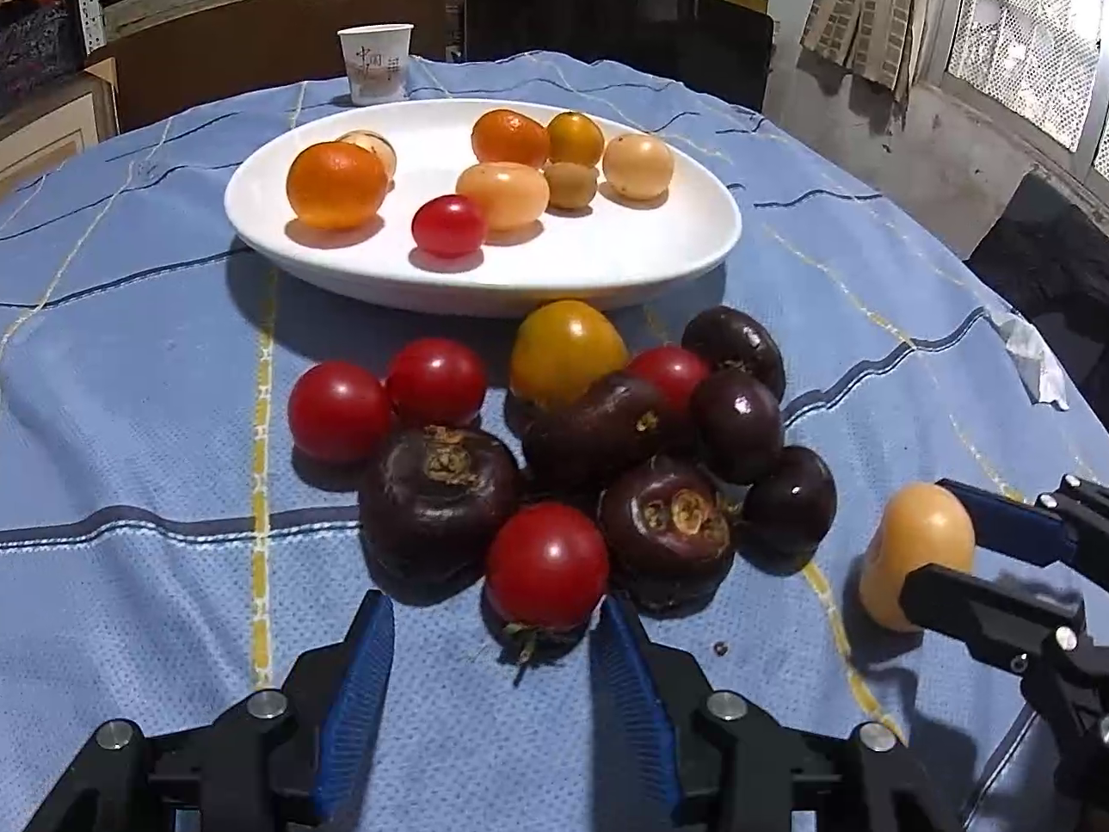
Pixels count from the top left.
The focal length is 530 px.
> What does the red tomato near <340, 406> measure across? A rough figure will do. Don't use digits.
one inch
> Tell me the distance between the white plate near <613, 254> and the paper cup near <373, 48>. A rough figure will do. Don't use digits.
fourteen inches
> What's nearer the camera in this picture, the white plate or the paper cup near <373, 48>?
the white plate
